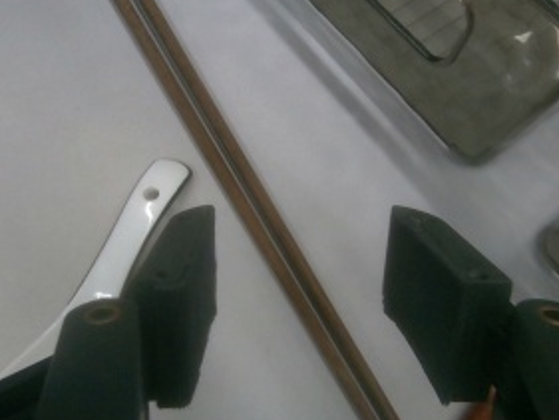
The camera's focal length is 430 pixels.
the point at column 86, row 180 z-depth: 18 cm
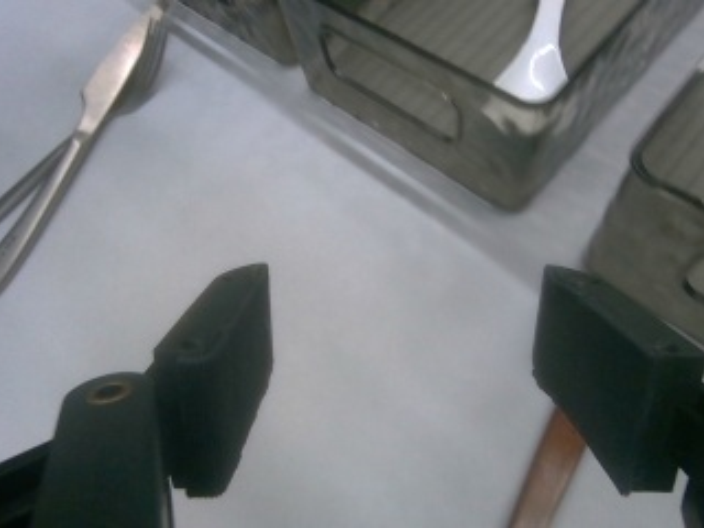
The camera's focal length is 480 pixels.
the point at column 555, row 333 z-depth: 9 cm
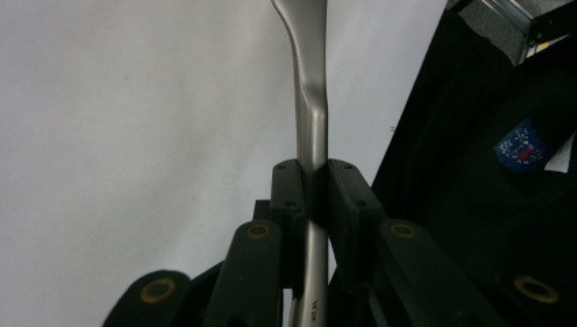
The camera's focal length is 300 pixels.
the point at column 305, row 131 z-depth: 9 cm
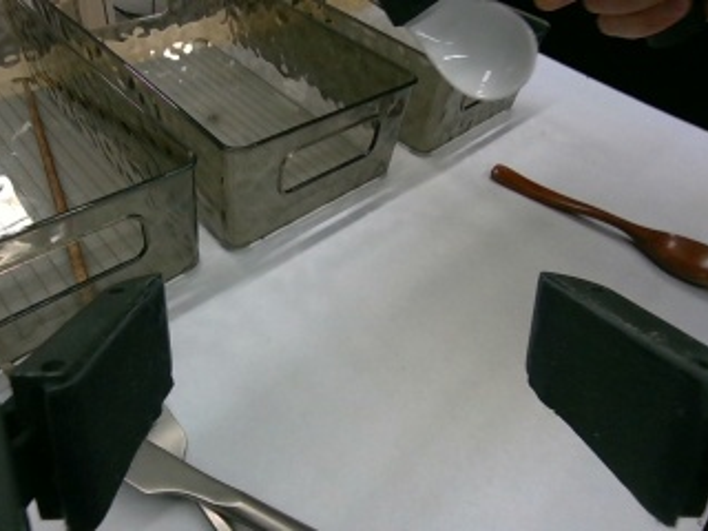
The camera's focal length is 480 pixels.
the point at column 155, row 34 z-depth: 43 cm
